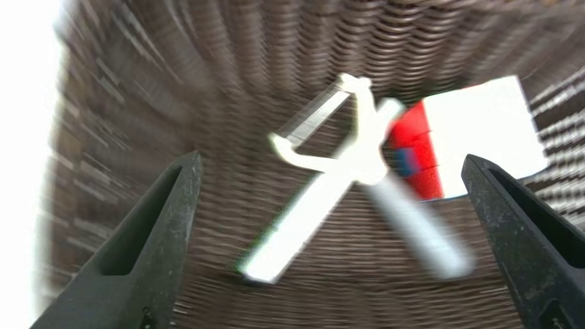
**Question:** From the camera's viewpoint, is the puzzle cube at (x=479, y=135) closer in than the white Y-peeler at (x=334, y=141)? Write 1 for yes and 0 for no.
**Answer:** 1

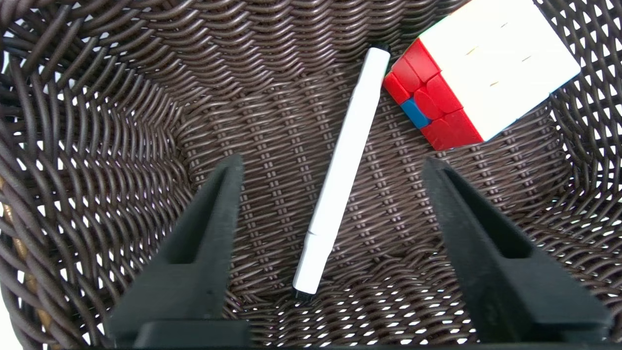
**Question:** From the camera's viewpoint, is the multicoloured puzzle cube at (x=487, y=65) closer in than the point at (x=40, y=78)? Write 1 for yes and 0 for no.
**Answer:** 0

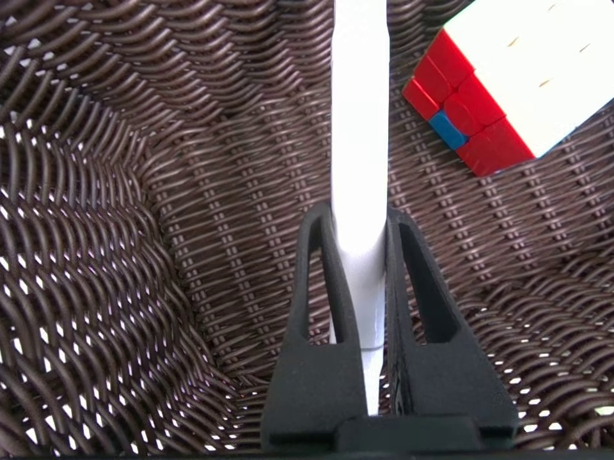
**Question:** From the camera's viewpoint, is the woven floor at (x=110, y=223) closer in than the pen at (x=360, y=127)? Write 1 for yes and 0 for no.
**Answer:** 0

